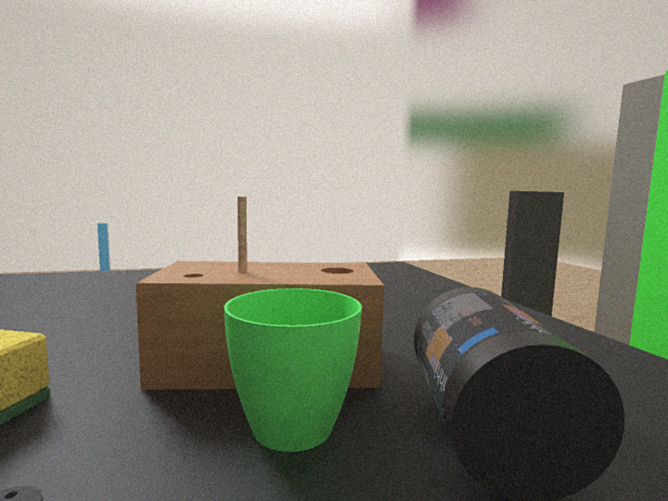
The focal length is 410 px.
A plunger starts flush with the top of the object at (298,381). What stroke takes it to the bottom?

5.9 cm

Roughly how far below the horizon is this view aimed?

8 degrees

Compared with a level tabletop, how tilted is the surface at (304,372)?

82 degrees

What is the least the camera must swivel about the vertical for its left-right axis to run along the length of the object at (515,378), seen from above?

88 degrees

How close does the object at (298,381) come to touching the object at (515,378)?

3.6 cm

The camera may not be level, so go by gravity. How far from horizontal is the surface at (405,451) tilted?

0 degrees

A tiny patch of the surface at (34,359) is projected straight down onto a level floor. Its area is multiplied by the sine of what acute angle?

0 degrees

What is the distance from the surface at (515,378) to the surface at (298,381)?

8.5 cm

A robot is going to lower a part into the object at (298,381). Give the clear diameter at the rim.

6.2 cm

